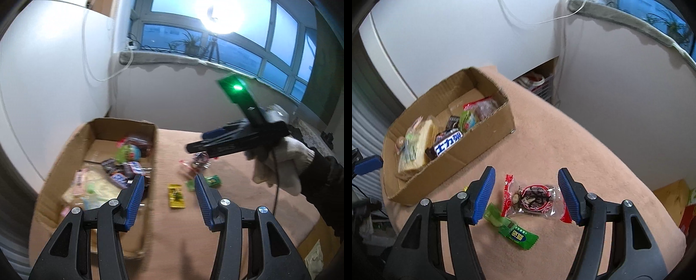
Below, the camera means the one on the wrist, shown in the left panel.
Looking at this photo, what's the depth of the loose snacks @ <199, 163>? About 27.7 centimeters from the camera.
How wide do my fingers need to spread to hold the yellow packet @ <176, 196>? 2.7 centimeters, roughly.
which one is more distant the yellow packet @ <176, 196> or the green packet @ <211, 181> The farther one is the green packet.
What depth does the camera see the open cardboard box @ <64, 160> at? Looks like 18.8 centimeters.
